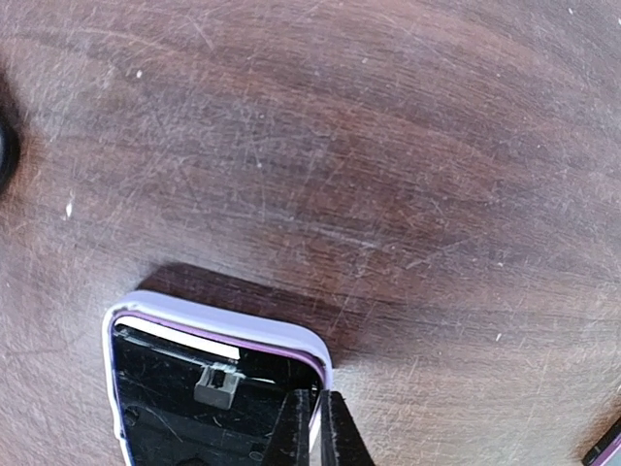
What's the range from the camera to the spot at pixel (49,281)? about 101 millimeters
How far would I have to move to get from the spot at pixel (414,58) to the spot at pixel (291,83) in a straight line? about 36 millimeters
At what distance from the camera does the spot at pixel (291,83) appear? about 85 millimeters
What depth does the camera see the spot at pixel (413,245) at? about 95 millimeters
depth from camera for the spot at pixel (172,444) about 95 millimeters
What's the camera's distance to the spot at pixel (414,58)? about 83 millimeters
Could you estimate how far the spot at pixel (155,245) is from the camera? about 96 millimeters
